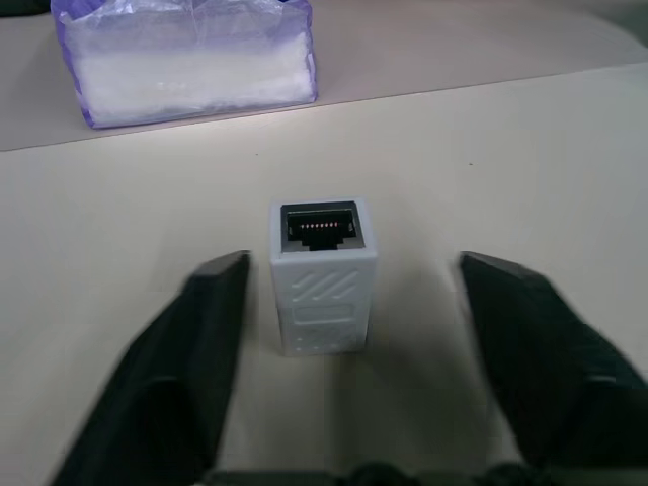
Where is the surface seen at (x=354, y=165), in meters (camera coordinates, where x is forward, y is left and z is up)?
(0.141, -0.011, 0.028)

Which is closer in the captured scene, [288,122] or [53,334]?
[53,334]

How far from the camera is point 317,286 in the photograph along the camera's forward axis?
0.082 meters

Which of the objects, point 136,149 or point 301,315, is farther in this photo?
point 136,149

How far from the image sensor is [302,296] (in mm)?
84

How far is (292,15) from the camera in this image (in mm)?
150

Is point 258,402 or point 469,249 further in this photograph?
point 469,249

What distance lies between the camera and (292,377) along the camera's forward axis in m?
0.090

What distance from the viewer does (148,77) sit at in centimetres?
15.4

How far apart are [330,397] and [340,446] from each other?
1.0 cm

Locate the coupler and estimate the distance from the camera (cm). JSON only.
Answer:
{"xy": [325, 274], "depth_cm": 8.0}

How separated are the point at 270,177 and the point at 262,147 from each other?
0.68 inches

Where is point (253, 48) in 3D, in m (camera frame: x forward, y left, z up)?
(0.155, 0.027, 0.077)

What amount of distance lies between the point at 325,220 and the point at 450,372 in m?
0.044

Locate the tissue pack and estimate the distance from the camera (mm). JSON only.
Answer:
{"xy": [186, 57], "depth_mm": 152}

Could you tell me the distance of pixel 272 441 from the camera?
0.081 m

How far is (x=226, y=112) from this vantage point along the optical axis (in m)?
0.166

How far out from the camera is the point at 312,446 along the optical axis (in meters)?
0.080

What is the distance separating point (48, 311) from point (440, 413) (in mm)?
97
